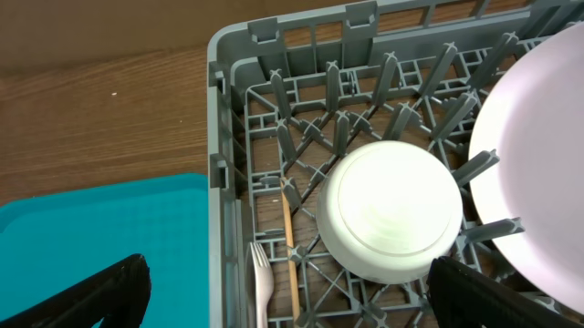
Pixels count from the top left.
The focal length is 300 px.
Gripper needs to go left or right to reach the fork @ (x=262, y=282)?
From what I can see, left.
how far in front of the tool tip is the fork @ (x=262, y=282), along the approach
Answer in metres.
Roughly 0.122 m ahead of the tips.
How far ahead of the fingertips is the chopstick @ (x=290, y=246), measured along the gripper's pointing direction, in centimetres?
About 15.6 cm.
